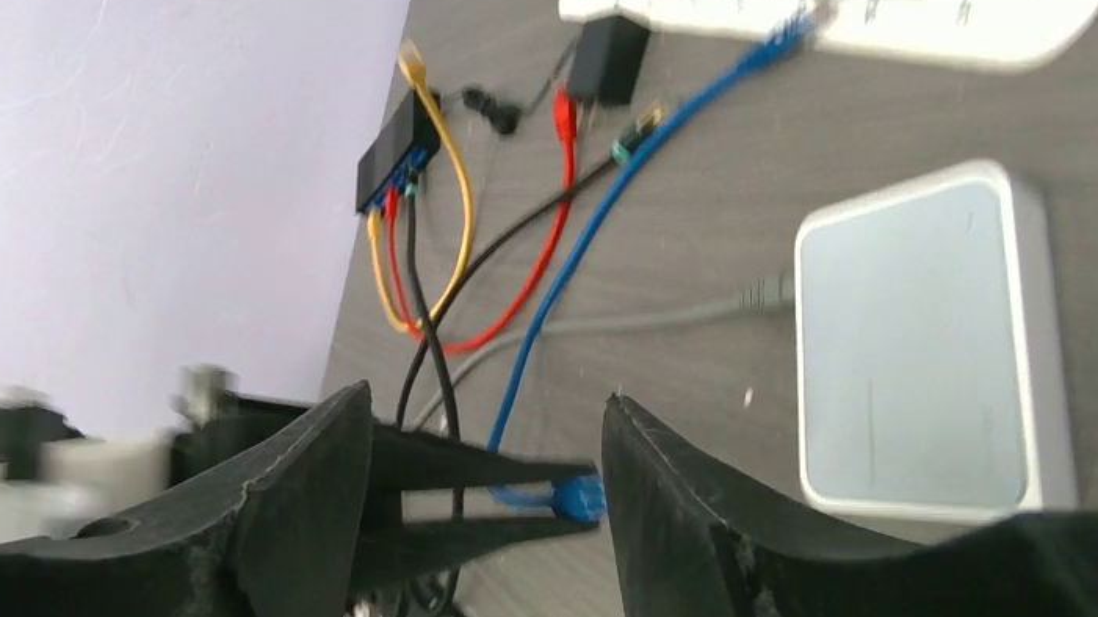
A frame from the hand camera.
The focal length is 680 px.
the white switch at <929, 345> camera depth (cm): 20.2
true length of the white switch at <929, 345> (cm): 10.6
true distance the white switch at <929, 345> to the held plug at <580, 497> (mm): 116
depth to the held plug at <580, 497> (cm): 21.7
